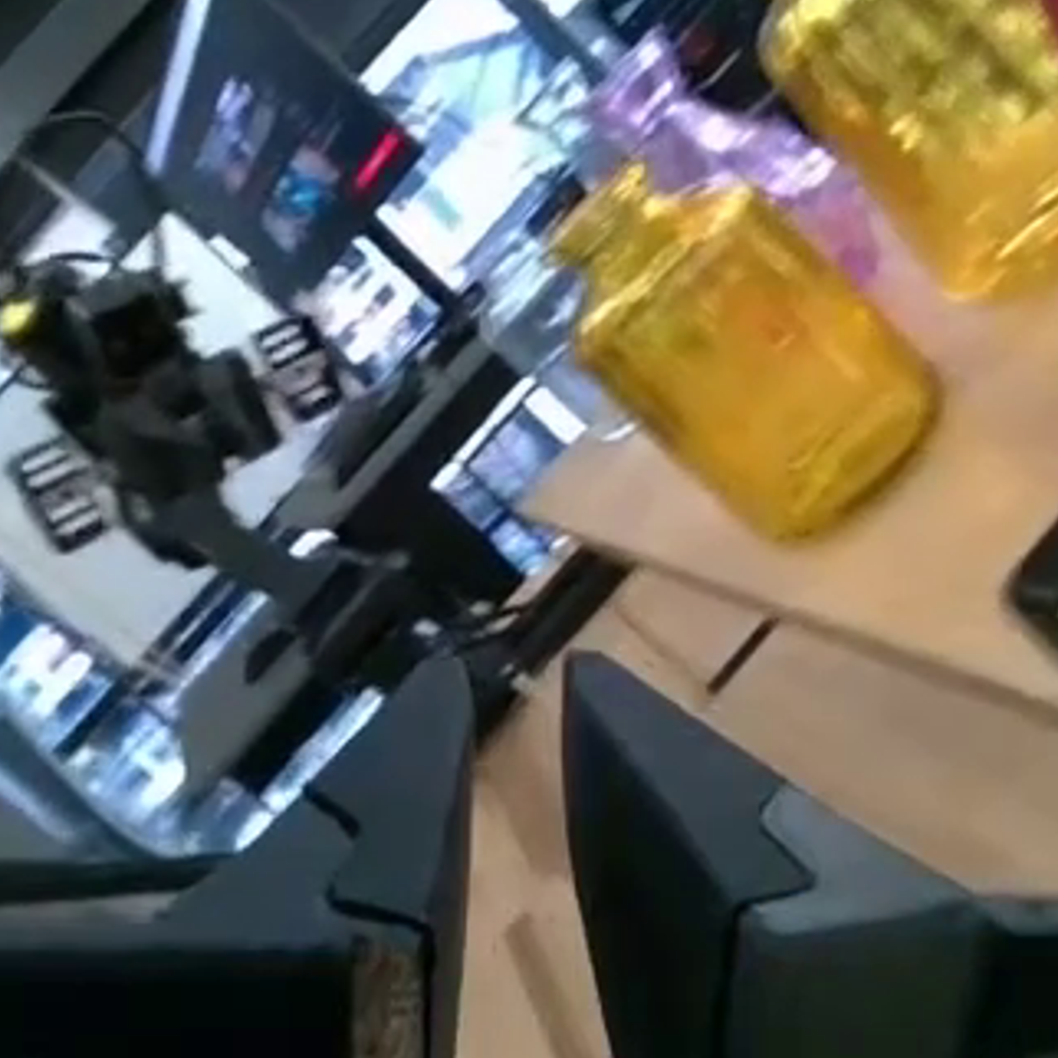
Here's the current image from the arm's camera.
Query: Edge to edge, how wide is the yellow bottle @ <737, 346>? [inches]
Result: 2.2
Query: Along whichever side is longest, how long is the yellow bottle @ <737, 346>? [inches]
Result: 3.8
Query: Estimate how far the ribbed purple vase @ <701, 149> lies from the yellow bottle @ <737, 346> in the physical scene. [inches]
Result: 5.5
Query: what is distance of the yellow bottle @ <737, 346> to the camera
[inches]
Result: 9.9
